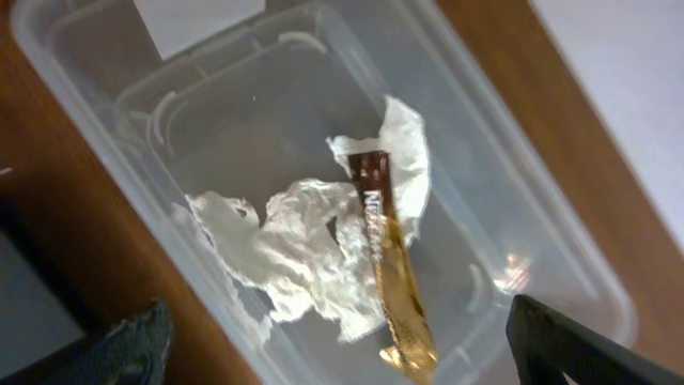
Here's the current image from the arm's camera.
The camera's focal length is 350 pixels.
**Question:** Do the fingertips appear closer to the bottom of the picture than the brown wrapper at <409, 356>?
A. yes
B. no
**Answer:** B

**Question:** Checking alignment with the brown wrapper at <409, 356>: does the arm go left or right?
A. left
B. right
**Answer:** B

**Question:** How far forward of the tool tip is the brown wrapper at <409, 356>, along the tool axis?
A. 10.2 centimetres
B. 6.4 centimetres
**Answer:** A

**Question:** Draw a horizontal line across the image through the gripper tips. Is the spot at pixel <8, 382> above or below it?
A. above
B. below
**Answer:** B

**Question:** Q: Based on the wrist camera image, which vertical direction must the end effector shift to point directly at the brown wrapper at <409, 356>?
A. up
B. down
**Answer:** B

